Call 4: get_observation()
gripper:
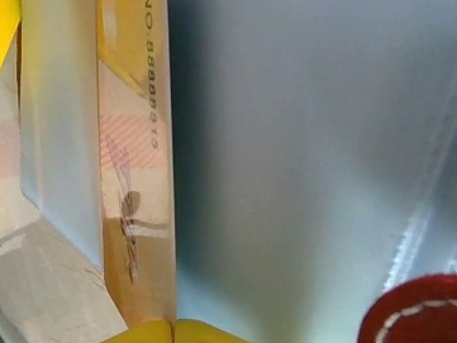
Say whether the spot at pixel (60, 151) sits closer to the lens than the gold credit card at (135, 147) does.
nope
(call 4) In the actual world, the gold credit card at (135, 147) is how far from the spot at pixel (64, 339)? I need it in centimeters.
15.8cm
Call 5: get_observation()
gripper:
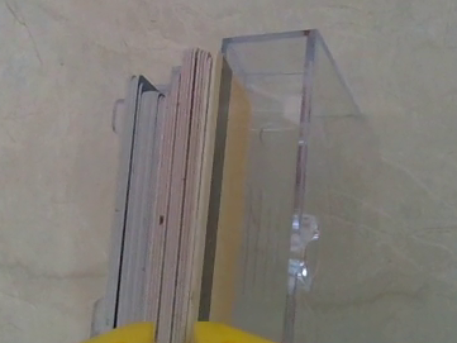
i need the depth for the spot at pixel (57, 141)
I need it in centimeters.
25.7cm
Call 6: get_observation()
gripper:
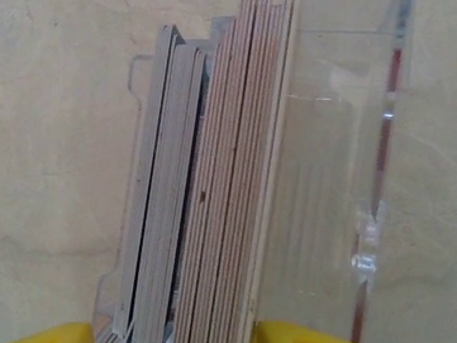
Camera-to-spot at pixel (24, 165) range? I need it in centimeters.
23.9cm
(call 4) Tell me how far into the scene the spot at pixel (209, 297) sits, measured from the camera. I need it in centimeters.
10.8cm
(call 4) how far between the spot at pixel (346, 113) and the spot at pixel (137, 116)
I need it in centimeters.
3.6cm
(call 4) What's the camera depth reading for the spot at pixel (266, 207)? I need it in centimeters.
9.1cm
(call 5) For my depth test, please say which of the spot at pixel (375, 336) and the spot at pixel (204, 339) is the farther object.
the spot at pixel (375, 336)
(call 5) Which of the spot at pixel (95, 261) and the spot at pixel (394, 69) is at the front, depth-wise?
the spot at pixel (394, 69)
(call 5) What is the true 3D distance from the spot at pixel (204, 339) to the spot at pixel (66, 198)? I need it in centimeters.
18.8cm
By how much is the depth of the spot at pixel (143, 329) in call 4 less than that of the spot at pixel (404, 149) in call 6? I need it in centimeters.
10.1cm
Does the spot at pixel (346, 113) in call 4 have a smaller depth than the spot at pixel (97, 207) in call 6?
yep
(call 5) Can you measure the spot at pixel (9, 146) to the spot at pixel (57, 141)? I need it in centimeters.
3.4cm
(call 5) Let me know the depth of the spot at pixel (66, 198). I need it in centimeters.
25.1cm
